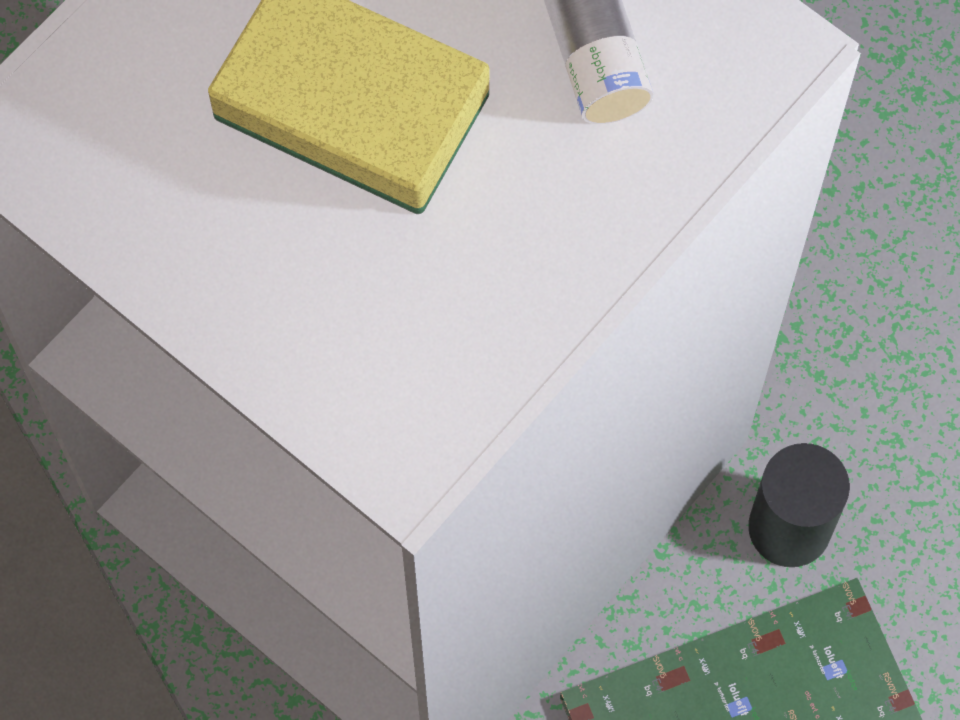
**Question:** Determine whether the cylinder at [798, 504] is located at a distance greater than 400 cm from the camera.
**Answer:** No.

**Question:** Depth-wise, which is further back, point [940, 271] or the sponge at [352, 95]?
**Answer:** point [940, 271]

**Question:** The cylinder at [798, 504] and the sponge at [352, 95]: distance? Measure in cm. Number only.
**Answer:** 54.4

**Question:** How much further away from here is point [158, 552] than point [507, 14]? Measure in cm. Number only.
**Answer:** 47.1

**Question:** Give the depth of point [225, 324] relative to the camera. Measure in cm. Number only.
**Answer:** 114.3

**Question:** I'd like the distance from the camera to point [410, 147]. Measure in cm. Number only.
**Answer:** 114.1

